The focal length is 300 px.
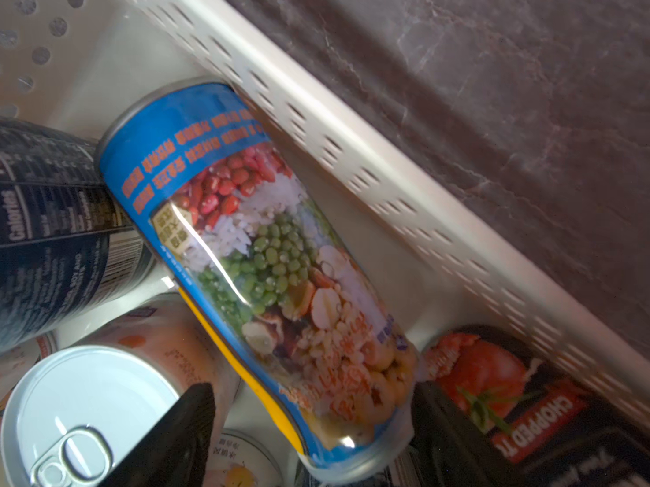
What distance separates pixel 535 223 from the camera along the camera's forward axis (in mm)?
168

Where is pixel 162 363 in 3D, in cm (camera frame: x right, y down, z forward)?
(-6.2, 4.2, 11.1)

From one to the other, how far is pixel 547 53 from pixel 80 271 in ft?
0.768

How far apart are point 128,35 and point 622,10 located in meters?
0.255

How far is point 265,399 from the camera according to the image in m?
0.111

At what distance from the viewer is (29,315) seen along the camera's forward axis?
0.089 meters

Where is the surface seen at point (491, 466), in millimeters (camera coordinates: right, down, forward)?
(34, 43, 66)

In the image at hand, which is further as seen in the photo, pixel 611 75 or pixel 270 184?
pixel 611 75

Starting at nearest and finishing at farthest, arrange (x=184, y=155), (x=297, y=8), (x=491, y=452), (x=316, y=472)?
1. (x=491, y=452)
2. (x=184, y=155)
3. (x=316, y=472)
4. (x=297, y=8)

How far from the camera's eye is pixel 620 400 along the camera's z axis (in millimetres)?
110

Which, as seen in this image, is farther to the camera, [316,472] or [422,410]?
[316,472]

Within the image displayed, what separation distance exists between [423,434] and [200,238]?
86 millimetres

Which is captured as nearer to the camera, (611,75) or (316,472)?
(316,472)

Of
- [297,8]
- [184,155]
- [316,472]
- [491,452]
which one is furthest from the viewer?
[297,8]

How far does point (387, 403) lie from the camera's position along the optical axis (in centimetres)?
11.0

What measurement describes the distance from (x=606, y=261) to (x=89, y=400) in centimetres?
25.3

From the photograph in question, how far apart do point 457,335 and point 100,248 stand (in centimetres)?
16.9

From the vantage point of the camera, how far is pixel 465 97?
0.521 ft

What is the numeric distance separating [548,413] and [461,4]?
17.5 cm

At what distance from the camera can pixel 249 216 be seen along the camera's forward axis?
0.099m

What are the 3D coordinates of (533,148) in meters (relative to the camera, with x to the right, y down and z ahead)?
(0.110, -0.047, 0.163)

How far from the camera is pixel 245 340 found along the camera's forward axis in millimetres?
102

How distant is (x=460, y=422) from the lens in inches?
3.09
